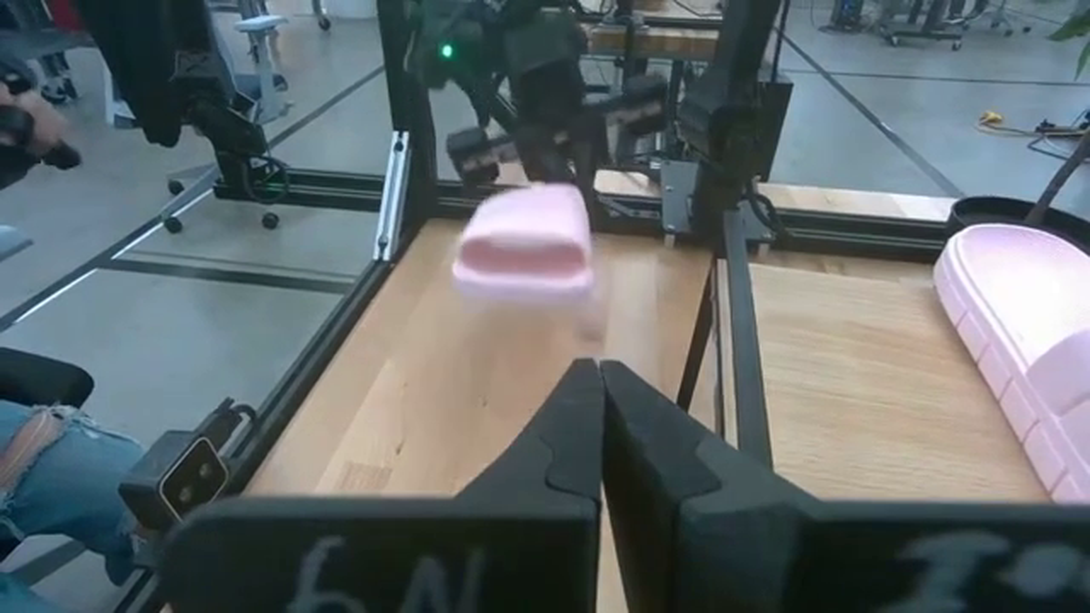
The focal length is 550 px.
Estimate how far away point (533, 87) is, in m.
0.421
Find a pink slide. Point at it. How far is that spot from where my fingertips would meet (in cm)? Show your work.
Where the fingertips would meet: at (596, 398), depth ≈ 10.9 cm
Pink slide: at (523, 246), depth ≈ 37.7 cm
Ahead = object depth − fingertip depth = 37.7 − 10.9 = 26.8 cm
Right of the fingertips ≈ -2.4 cm
Down from the fingertips ≈ -5.8 cm
Straight-line distance = √(ahead² + right² + down²) = √(26.8² + (-2.4)² + (-5.8)²) = 27.5 cm
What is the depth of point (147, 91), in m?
1.937
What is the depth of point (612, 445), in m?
0.088
